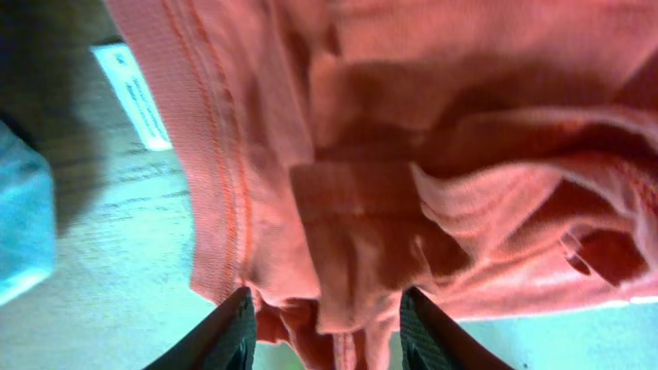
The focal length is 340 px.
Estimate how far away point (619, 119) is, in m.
0.10
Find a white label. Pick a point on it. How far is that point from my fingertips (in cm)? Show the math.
Where the fingertips would meet: at (326, 303), depth ≈ 9.5 cm
White label: at (117, 62), depth ≈ 9.4 cm
Forward = object depth - fingertip depth = 9.4 - 9.5 = -0.1 cm
Right of the fingertips ≈ -5.9 cm
Down from the fingertips ≈ -6.9 cm
Straight-line distance = sqrt(forward^2 + right^2 + down^2) = sqrt((-0.1)^2 + (-5.9)^2 + (-6.9)^2) = 9.1 cm
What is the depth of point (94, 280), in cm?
15.7
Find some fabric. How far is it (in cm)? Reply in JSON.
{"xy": [414, 138], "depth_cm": 11.1}
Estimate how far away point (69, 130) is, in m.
0.11
